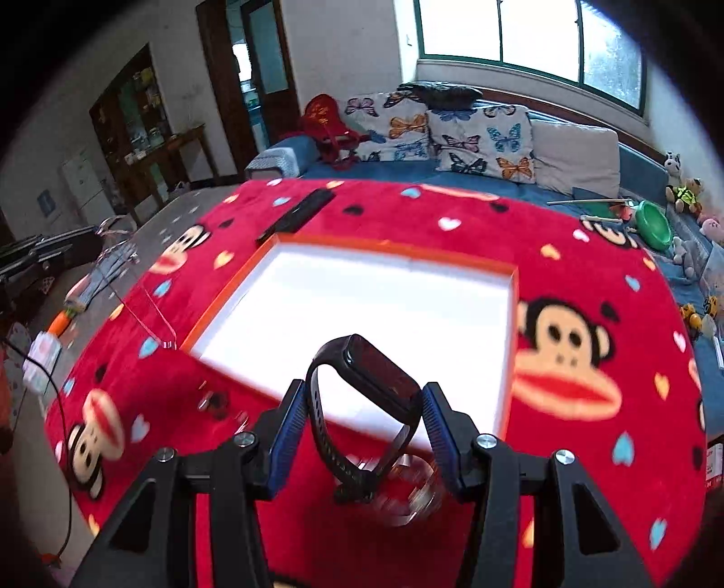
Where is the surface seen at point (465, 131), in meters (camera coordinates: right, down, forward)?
(0.560, -0.990, 1.213)

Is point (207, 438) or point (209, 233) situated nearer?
point (207, 438)

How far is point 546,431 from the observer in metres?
0.174

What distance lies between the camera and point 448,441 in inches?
2.88

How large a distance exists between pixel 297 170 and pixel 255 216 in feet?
3.408

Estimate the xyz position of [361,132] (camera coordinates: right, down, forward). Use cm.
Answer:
(-1.3, -105.5, 138.1)

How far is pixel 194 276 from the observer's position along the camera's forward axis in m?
0.358

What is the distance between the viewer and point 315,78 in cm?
140.5

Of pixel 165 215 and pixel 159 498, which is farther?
pixel 165 215

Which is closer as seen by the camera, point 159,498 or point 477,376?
point 159,498

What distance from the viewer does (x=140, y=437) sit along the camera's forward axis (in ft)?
0.653

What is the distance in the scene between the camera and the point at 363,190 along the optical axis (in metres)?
0.457

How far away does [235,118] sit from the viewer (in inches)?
76.03

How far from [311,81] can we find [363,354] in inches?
84.69

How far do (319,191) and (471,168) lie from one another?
1.134 m

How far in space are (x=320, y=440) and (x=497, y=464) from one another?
78 mm

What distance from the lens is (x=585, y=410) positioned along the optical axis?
0.175 metres
